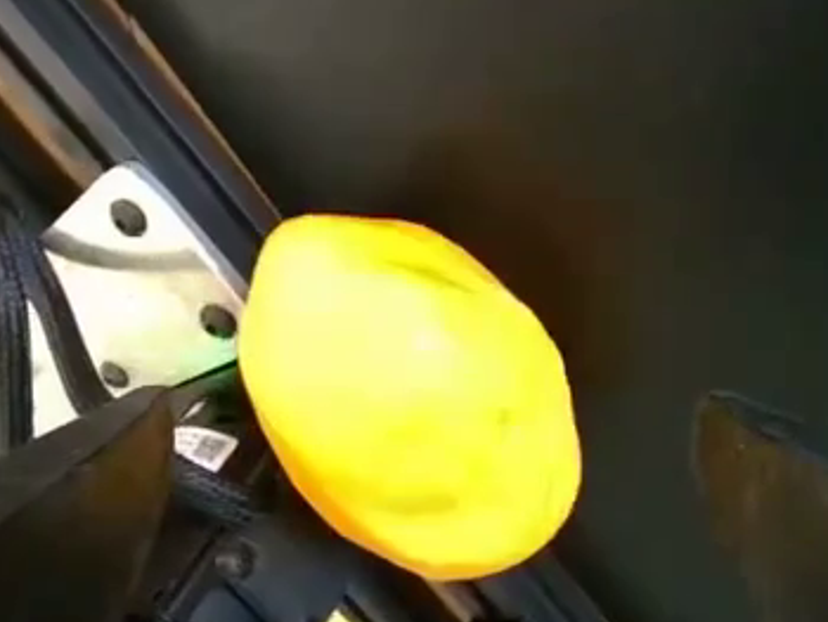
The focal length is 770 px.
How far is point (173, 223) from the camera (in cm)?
16.5
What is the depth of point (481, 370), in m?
0.12
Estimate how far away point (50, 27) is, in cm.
15.8
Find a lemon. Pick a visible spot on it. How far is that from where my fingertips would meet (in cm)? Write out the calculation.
Where the fingertips would meet: at (409, 427), depth ≈ 11.0 cm
Lemon: at (403, 363), depth ≈ 12.1 cm
Forward = object depth - fingertip depth = 12.1 - 11.0 = 1.1 cm
Right of the fingertips ≈ 0.0 cm
Down from the fingertips ≈ -0.8 cm
Distance = √(forward² + right² + down²) = √(1.1² + 0.0² + (-0.8)²) = 1.4 cm
